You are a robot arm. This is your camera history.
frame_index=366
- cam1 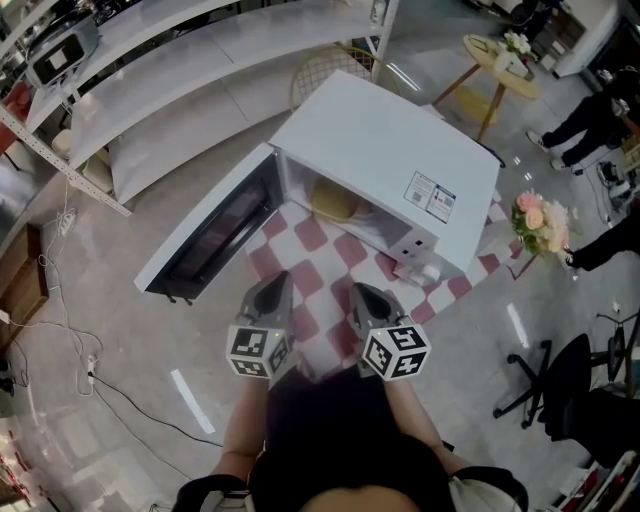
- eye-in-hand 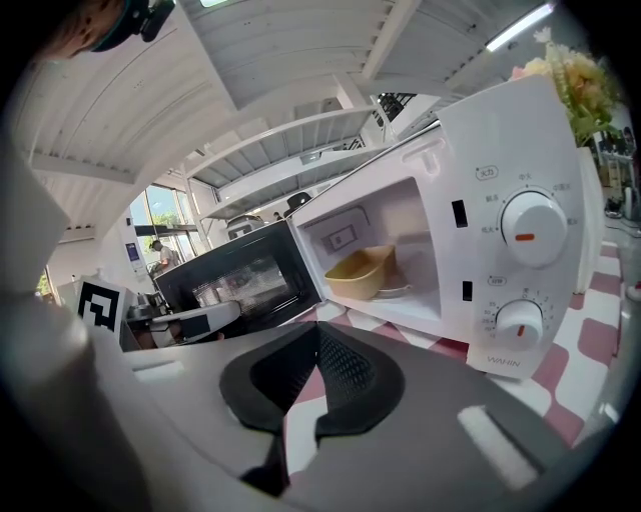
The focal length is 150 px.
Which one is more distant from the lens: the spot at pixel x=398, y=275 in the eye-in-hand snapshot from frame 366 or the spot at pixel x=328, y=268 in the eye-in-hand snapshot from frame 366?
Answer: The spot at pixel x=328, y=268 in the eye-in-hand snapshot from frame 366 is more distant.
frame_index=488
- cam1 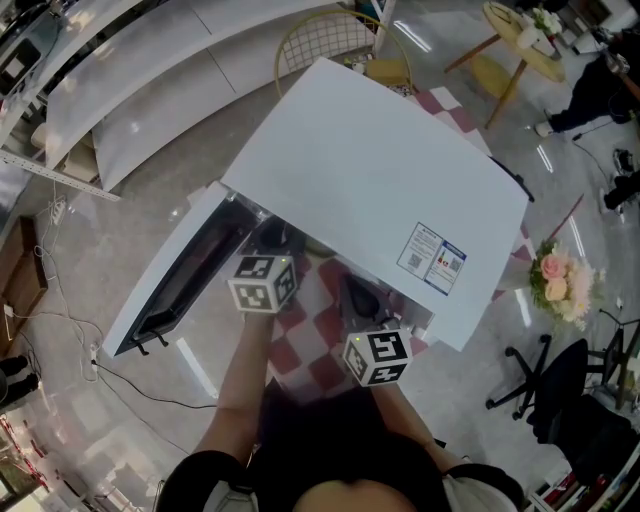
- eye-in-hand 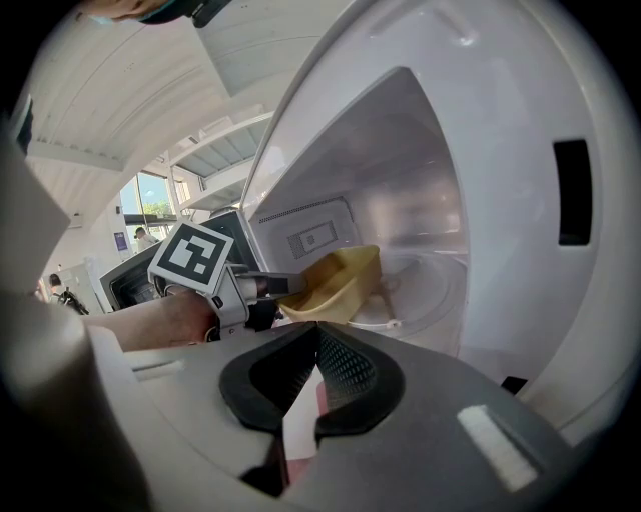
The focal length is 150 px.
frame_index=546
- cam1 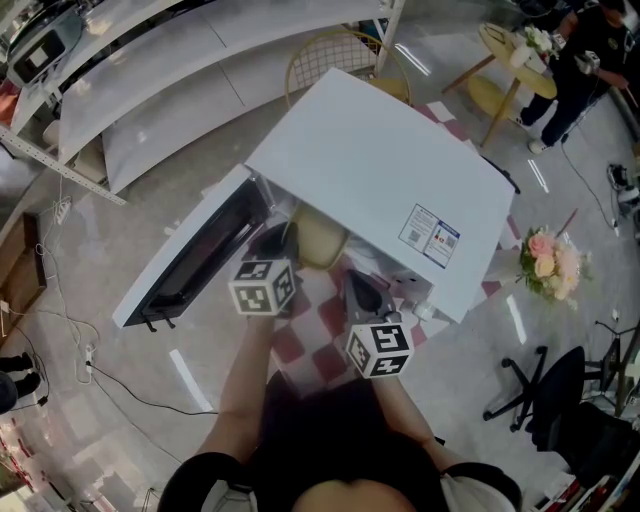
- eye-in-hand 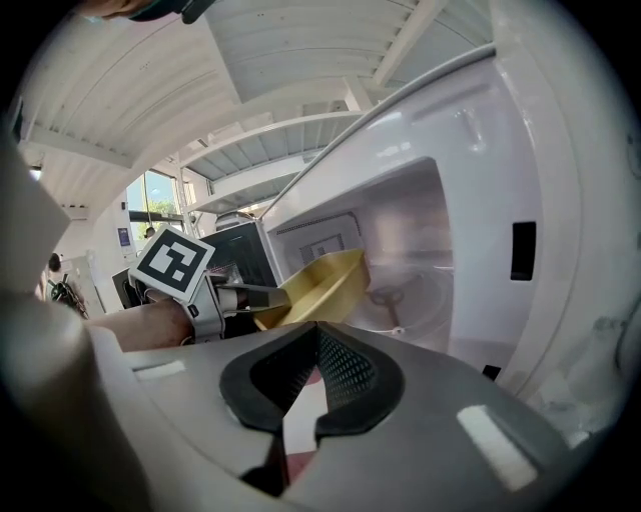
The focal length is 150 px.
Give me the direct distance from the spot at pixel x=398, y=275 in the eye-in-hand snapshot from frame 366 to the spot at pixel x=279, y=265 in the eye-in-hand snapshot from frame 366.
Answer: The distance is about 27.3 cm.
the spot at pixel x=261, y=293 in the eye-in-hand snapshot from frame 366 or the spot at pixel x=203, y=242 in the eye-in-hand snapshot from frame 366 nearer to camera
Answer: Pretty sure it's the spot at pixel x=261, y=293 in the eye-in-hand snapshot from frame 366.
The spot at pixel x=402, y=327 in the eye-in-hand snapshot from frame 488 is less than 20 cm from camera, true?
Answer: Yes
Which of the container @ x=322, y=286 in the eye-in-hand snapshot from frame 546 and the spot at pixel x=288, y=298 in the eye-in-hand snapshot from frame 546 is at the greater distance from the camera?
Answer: The container @ x=322, y=286 in the eye-in-hand snapshot from frame 546 is more distant.
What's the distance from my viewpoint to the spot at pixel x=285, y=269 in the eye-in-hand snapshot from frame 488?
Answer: Depth: 30.1 cm.
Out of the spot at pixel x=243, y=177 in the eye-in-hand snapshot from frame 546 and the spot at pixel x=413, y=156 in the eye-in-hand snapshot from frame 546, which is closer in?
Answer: The nearer one is the spot at pixel x=413, y=156 in the eye-in-hand snapshot from frame 546.
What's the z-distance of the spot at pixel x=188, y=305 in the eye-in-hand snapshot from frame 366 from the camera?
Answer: Estimated at 27.7 cm.
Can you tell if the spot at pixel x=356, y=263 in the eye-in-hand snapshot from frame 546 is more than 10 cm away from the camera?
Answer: Yes
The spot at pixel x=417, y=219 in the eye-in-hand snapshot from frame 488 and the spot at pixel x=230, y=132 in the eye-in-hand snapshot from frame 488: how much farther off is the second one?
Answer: My estimate is 60.9 cm.
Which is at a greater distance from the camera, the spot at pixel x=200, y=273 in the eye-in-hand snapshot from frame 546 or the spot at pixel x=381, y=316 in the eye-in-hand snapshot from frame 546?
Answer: The spot at pixel x=381, y=316 in the eye-in-hand snapshot from frame 546 is the farther one.
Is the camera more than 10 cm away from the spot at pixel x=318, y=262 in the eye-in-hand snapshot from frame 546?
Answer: Yes
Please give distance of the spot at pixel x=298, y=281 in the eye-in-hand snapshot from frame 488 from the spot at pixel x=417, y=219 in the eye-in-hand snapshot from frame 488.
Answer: roughly 27.5 cm
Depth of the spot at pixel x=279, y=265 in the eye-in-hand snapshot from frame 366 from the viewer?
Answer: The camera is 36.5 cm from the spot at pixel x=279, y=265 in the eye-in-hand snapshot from frame 366.
